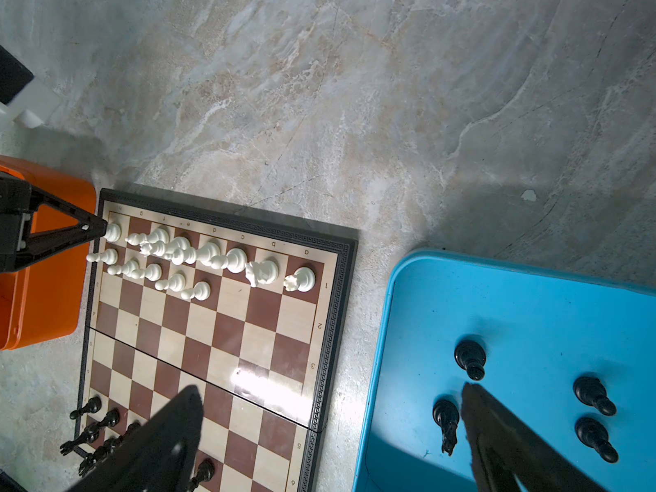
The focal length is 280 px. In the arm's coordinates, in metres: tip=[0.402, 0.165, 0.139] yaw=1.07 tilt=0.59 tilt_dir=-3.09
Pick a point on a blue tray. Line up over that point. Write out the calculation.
Blue tray: at (558, 326)
Where the gripper would land: (382, 314)
Offset right in the picture ~ 0.113 m
Offset up in the picture ~ 0.000 m
Picture right, in the arm's axes = (cos(yaw), sin(yaw)) = (cos(1.07), sin(1.07)) = (0.480, 0.877)
Picture up, in the arm's axes = (-sin(yaw), cos(yaw)) = (-0.877, 0.480)
Move = offset right * picture right + offset up * picture up = 0.113 * (0.480, 0.877) + 0.000 * (-0.877, 0.480) = (0.054, 0.099) m
Target = tip + move = (0.402, 0.165) + (0.054, 0.099) = (0.456, 0.264) m
Length of the move = sqrt(0.054**2 + 0.099**2) = 0.113 m
Lined up to begin with (within 0.02 m)? 0.113 >= 0.02, so no
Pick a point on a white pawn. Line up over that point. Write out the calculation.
White pawn: at (260, 272)
Where the gripper would land: (382, 314)
Offset right in the picture ~ -0.088 m
Offset up in the picture ~ 0.032 m
Picture right, in the arm's axes = (cos(yaw), sin(yaw)) = (cos(1.07), sin(1.07)) = (0.480, 0.877)
Picture up, in the arm's axes = (-sin(yaw), cos(yaw)) = (-0.877, 0.480)
Move = offset right * picture right + offset up * picture up = -0.088 * (0.480, 0.877) + 0.032 * (-0.877, 0.480) = (-0.070, -0.062) m
Target = tip + move = (0.402, 0.165) + (-0.070, -0.062) = (0.332, 0.103) m
Length of the move = sqrt((-0.070)**2 + (-0.062)**2) = 0.094 m
Lined up to begin with (within 0.02 m)? 0.094 >= 0.02, so no
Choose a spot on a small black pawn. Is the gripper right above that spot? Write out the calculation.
Small black pawn: at (591, 431)
Where the gripper would land: (382, 314)
Offset right in the picture ~ 0.126 m
Offset up in the picture ~ -0.056 m
Picture right, in the arm's axes = (cos(yaw), sin(yaw)) = (cos(1.07), sin(1.07)) = (0.480, 0.877)
Picture up, in the arm's axes = (-sin(yaw), cos(yaw)) = (-0.877, 0.480)
Move = offset right * picture right + offset up * picture up = 0.126 * (0.480, 0.877) + (-0.056) * (-0.877, 0.480) = (0.110, 0.084) m
Target = tip + move = (0.402, 0.165) + (0.110, 0.084) = (0.512, 0.249) m
Length of the move = sqrt(0.110**2 + 0.084**2) = 0.138 m
Lined up (within 0.02 m)? 0.138 >= 0.02, so no
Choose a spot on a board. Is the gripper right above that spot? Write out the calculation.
Board: at (249, 344)
Where the gripper would land: (382, 314)
Offset right in the picture ~ -0.113 m
Offset up in the picture ~ -0.029 m
Picture right, in the arm's axes = (cos(yaw), sin(yaw)) = (cos(1.07), sin(1.07)) = (0.480, 0.877)
Picture up, in the arm's axes = (-sin(yaw), cos(yaw)) = (-0.877, 0.480)
Move = offset right * picture right + offset up * picture up = -0.113 * (0.480, 0.877) + (-0.029) * (-0.877, 0.480) = (-0.029, -0.113) m
Target = tip + move = (0.402, 0.165) + (-0.029, -0.113) = (0.373, 0.052) m
Length of the move = sqrt((-0.029)**2 + (-0.113)**2) = 0.117 m
Lined up (within 0.02 m)? 0.117 >= 0.02, so no
